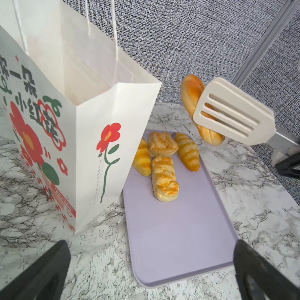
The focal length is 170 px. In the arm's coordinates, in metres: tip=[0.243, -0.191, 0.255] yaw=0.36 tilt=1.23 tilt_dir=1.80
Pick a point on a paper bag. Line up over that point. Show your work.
Paper bag: at (128, 103)
Going straight down, the gripper lands at: (96, 296)
Offset right in the image ≈ -0.020 m, ignoring height (the point only appears right of the landing spot because of the viewpoint)
Offset up in the image ≈ 0.136 m
Image right, in the arm's axes = (cos(yaw), sin(yaw)) = (cos(0.36), sin(0.36)) = (0.936, 0.352)
Image up, in the arm's axes = (-sin(yaw), cos(yaw)) = (-0.352, 0.936)
Move = offset right × image right + offset up × image up = -0.020 × (0.936, 0.352) + 0.136 × (-0.352, 0.936) = (-0.067, 0.120) m
New position = tip + move = (0.243, -0.191) + (-0.067, 0.120) = (0.176, -0.071) m
Length of the move = √((-0.067)² + 0.120²) = 0.137 m
Lined up already (within 0.02 m)? 0.137 ≥ 0.02, so no
